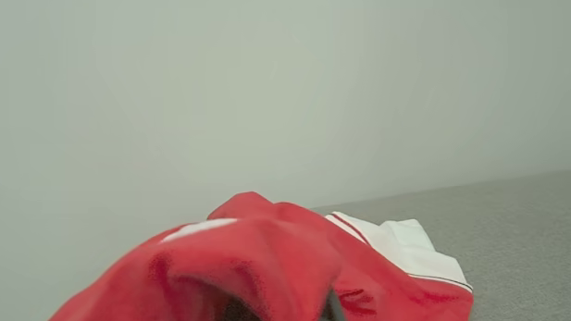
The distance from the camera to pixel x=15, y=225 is 605 mm.
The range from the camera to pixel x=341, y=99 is 672 mm.
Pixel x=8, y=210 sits 597 mm from the camera.
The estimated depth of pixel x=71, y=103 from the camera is 577 mm.
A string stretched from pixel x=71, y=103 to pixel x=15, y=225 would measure 193 mm.
